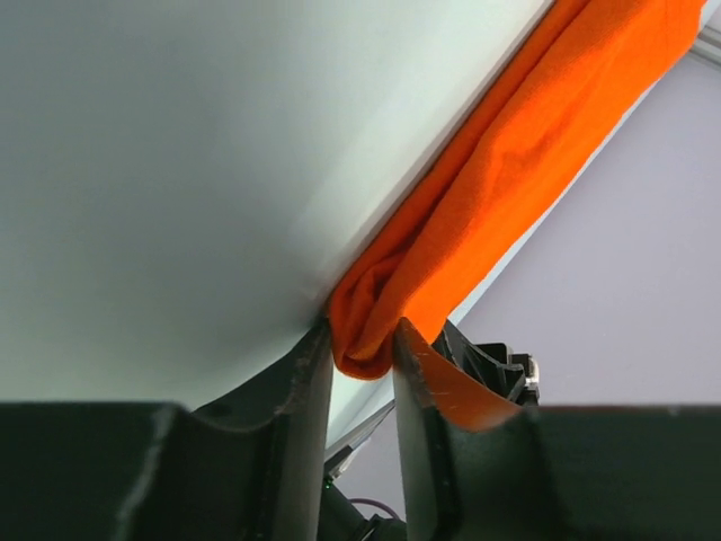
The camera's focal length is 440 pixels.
closer one (pixel (700, 273), pixel (496, 410)): Pixel (496, 410).
closer one (pixel (344, 337), pixel (560, 372)): Pixel (344, 337).
closer one (pixel (563, 104), pixel (558, 507)): Pixel (558, 507).
pixel (666, 329) depth (from camera): 63 cm.
